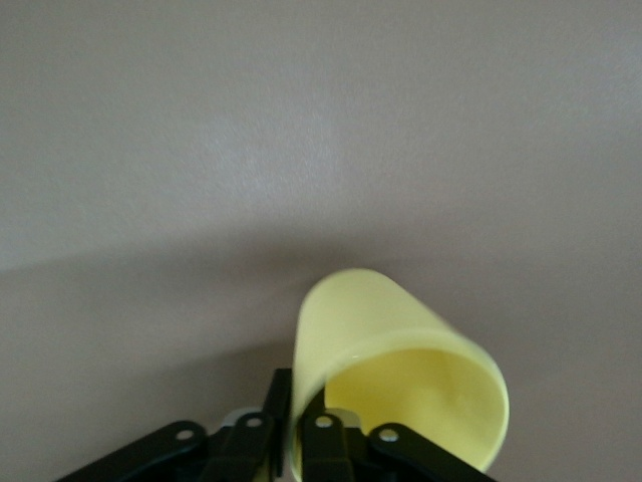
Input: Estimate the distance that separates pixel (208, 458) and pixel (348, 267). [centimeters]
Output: Around 11.6 cm
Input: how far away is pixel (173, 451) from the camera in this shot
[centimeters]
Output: Around 10.2 cm
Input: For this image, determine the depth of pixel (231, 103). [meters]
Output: Around 0.187 m
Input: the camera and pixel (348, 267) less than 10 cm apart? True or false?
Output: False
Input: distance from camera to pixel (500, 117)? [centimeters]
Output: Around 20.1 cm
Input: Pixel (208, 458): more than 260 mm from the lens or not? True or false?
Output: False
